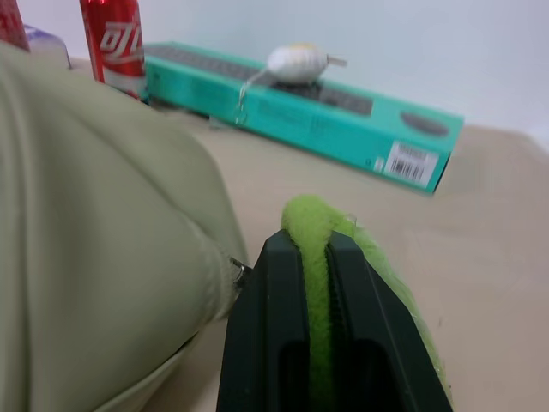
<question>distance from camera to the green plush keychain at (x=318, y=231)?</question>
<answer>Estimated at 0.083 meters.</answer>
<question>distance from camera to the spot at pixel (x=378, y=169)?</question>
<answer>Estimated at 0.358 meters.</answer>
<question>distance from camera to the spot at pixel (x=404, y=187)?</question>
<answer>Estimated at 0.349 meters.</answer>
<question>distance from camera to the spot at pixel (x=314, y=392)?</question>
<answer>Estimated at 0.066 meters.</answer>
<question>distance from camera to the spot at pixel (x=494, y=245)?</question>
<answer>Estimated at 0.283 meters.</answer>
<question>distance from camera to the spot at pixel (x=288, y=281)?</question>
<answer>Estimated at 0.068 meters.</answer>
